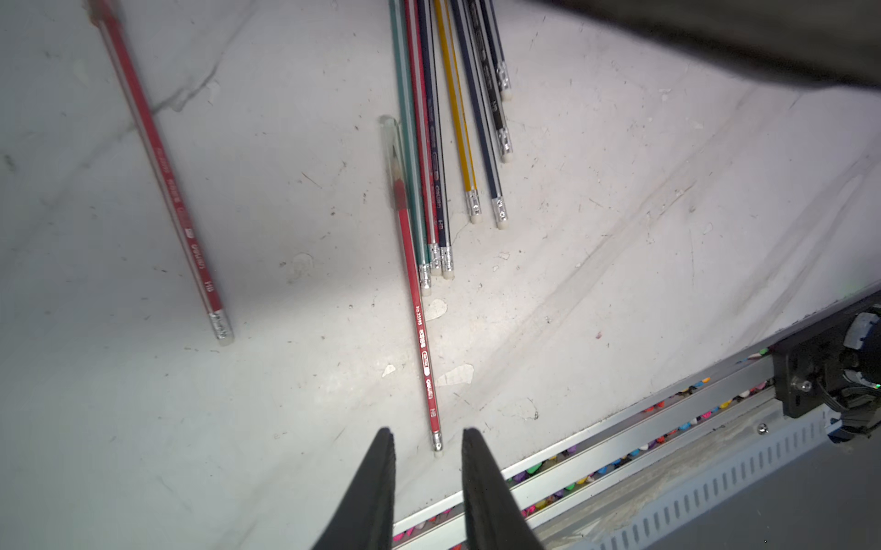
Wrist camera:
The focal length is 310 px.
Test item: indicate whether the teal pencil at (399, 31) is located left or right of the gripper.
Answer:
The answer is left.
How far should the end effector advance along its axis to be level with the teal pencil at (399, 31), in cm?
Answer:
That'd be 15.1 centimeters.
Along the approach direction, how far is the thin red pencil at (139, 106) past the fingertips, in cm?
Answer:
Something like 10.8 centimeters.
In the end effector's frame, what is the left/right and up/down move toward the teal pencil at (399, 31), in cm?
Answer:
Aligning the claw with the teal pencil at (399, 31) in the tool frame takes 1.9 centimeters to the left and 12.2 centimeters up.
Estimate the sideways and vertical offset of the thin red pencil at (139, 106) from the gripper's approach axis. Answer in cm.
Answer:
Move 14.5 centimeters to the left and 8.7 centimeters up.
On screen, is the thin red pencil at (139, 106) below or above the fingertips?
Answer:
In the picture, the thin red pencil at (139, 106) is above the fingertips.
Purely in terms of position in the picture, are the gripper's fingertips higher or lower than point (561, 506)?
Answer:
The gripper's fingertips are higher in the picture.
